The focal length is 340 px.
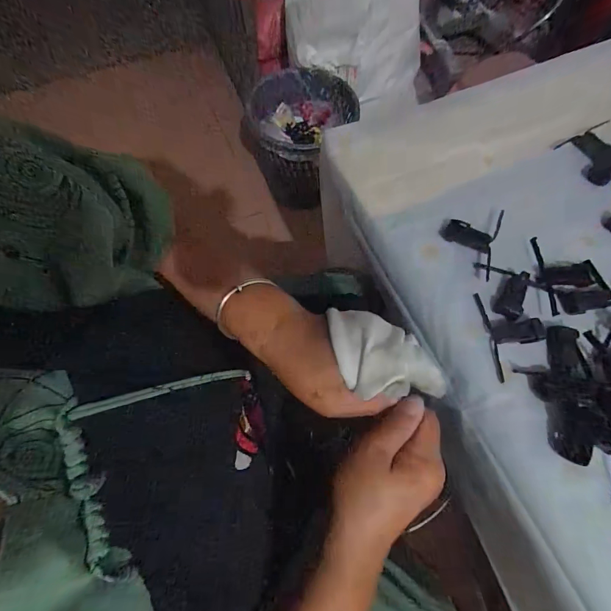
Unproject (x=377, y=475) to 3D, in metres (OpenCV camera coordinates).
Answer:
(0.047, 0.112, 0.223)

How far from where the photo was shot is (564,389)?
11.40 inches

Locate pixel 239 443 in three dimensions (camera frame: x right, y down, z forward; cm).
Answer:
(-4.4, 9.3, 22.8)

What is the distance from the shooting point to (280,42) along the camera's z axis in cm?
107.6

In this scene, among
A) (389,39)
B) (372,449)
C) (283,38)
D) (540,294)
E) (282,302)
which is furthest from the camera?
(283,38)

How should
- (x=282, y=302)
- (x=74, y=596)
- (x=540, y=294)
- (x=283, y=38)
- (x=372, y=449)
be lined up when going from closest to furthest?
(x=74, y=596) < (x=372, y=449) < (x=282, y=302) < (x=540, y=294) < (x=283, y=38)

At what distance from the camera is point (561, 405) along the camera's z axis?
0.286m

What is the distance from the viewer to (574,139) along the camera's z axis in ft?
1.317

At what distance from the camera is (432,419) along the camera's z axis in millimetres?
246

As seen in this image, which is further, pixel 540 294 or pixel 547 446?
pixel 540 294

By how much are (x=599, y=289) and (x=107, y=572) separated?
0.436m

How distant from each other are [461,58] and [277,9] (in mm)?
664

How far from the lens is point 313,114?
2.982 ft

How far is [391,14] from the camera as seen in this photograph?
2.511 ft

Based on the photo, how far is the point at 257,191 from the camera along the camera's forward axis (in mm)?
969

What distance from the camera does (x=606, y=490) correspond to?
10.45 inches

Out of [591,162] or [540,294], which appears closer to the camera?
[540,294]

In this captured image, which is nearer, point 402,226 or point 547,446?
point 547,446

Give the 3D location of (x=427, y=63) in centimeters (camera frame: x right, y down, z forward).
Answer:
(43.3, -86.1, 120.7)

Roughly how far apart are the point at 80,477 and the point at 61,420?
29mm

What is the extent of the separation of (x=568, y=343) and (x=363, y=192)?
0.252 meters

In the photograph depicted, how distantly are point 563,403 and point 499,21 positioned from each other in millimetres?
1523

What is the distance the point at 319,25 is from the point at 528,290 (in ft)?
2.705
